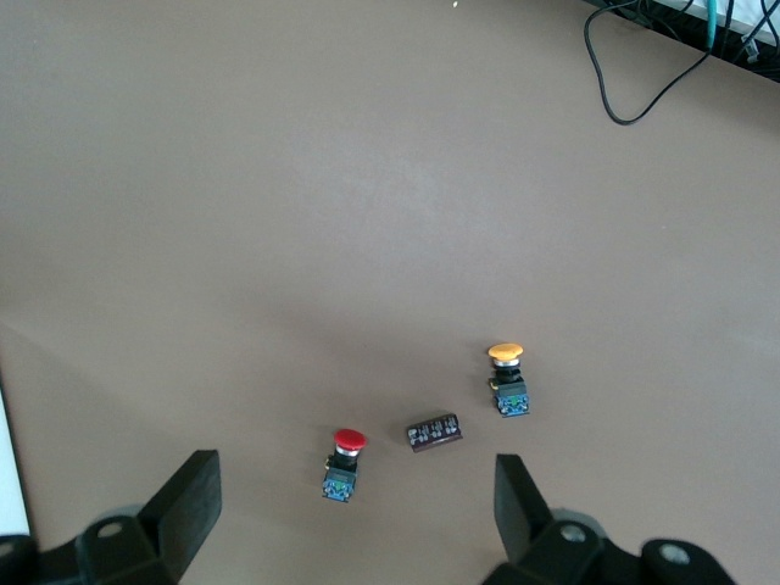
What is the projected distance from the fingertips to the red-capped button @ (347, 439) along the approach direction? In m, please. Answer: 0.378 meters or so.
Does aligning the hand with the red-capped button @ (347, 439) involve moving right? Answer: Nope
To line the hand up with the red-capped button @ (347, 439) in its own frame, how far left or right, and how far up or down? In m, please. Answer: Move the gripper 0.039 meters left and 0.156 meters down.
